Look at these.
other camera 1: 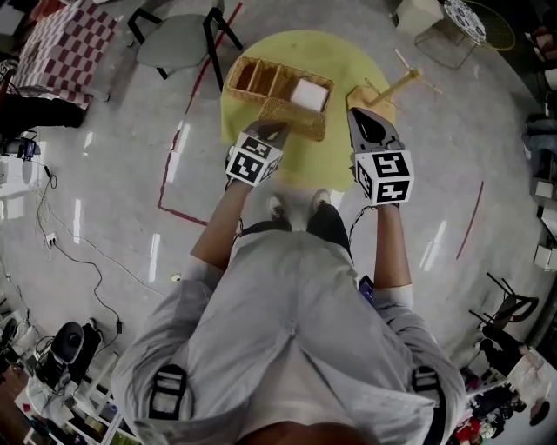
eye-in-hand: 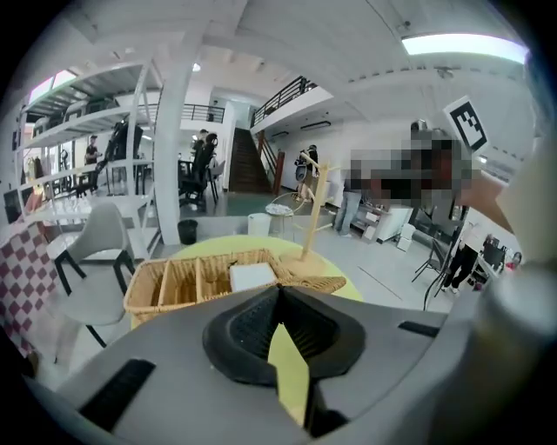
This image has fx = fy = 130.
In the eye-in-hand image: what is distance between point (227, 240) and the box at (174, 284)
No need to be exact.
0.3 metres

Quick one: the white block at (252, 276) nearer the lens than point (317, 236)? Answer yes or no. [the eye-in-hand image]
yes

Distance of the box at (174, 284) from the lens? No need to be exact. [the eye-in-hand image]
0.2 metres

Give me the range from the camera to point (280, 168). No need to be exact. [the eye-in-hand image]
3.7 metres

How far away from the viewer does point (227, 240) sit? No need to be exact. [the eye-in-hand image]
0.5 metres

